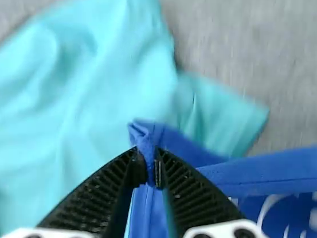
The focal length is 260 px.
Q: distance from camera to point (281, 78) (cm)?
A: around 24 cm
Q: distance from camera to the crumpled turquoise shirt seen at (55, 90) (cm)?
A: around 24 cm
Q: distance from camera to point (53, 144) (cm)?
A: around 23 cm
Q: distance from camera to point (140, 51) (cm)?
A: around 24 cm
